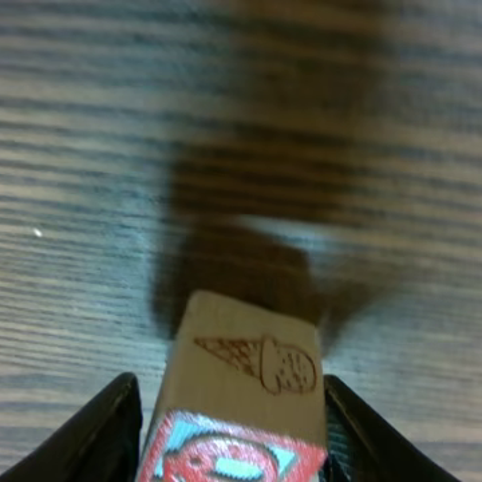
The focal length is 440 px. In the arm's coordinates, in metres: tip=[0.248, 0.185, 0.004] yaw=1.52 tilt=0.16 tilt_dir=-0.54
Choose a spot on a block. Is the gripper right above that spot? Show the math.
Block: pixel (236, 430)
Spot straight below the gripper: (229, 351)
Error right in the picture ~ 0.003 m
Error up in the picture ~ 0.014 m, ignoring height (the point only appears below the landing spot because of the viewpoint)
Picture right, in the arm's axes = (cos(yaw), sin(yaw)) = (cos(1.52), sin(1.52)) = (0.051, 0.999)
Picture up, in the arm's axes = (-sin(yaw), cos(yaw)) = (-0.999, 0.051)
Move = error right * picture right + error up * picture up = 0.003 * (0.051, 0.999) + 0.014 * (-0.999, 0.051) = (-0.014, 0.004) m
New position = tip + move = (0.248, 0.185) + (-0.014, 0.004) = (0.234, 0.189) m
Distance to move = sqrt((-0.014)**2 + 0.004**2) = 0.015 m
Lined up (within 0.02 m)? 0.015 < 0.02, so yes
